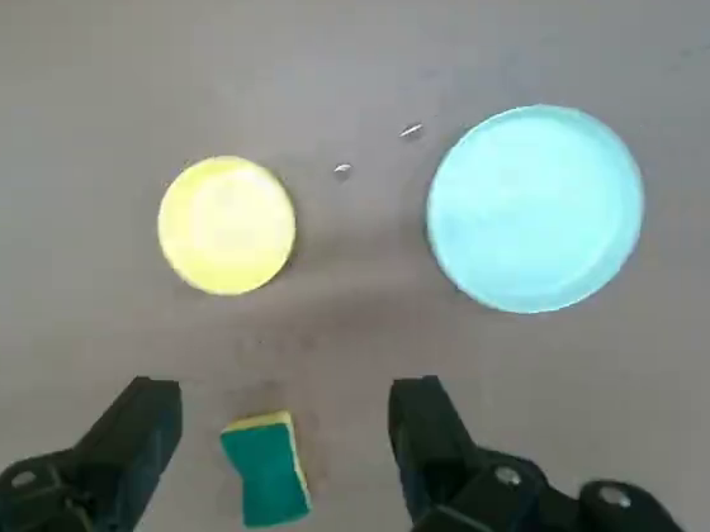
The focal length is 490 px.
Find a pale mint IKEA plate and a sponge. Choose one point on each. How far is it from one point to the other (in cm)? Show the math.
Pale mint IKEA plate: pixel (535, 207), depth ≈ 44.6 cm
Sponge: pixel (266, 466), depth ≈ 47.0 cm
Gap across the image ≈ 35.1 cm
Depth gap = 47.0 - 44.6 = 2.4 cm
Straight-line distance = √(gap across the image² + depth gap²) = √(35.1² + 2.4²) = 35.2 cm
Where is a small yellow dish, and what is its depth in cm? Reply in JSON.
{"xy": [226, 224], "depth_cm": 46.4}
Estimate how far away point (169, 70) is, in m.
0.455
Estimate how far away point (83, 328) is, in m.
0.499
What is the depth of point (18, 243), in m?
0.490
